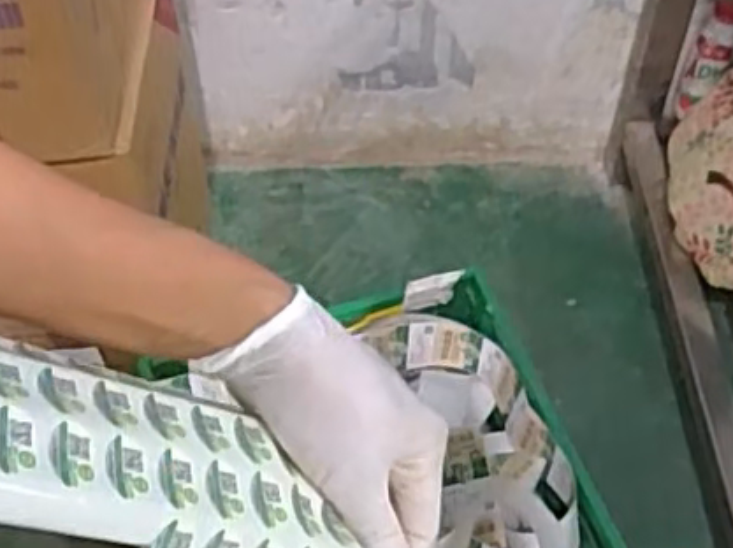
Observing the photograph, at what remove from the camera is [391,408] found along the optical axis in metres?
0.421

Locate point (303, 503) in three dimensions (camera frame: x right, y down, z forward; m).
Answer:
(-0.025, 0.090, 0.405)

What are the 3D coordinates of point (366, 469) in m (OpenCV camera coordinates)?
(0.000, 0.079, 0.414)

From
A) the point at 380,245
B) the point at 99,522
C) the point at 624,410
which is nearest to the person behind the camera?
the point at 99,522

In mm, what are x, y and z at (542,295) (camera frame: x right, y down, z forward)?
(253, 31, 1470)

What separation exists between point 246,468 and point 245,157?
1260mm

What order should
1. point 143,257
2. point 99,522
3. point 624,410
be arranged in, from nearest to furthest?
point 99,522
point 143,257
point 624,410

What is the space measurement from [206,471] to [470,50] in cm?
118.0

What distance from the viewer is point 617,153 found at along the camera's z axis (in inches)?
63.11

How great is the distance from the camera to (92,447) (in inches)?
13.12

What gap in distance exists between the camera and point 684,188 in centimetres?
132.2

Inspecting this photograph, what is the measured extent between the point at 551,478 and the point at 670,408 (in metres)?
0.352

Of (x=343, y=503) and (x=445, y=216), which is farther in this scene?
(x=445, y=216)

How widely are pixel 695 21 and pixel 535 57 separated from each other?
228 mm

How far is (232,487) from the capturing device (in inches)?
14.65

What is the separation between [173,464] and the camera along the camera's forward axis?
358 mm

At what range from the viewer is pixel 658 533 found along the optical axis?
132.3cm

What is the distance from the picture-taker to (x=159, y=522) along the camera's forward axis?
1.111 feet

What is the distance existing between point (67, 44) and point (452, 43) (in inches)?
26.67

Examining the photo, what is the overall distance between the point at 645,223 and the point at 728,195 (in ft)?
0.700

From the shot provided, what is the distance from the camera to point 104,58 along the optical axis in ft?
3.242

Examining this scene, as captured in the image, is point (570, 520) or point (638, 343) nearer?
point (570, 520)

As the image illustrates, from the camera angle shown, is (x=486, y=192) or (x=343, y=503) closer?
(x=343, y=503)
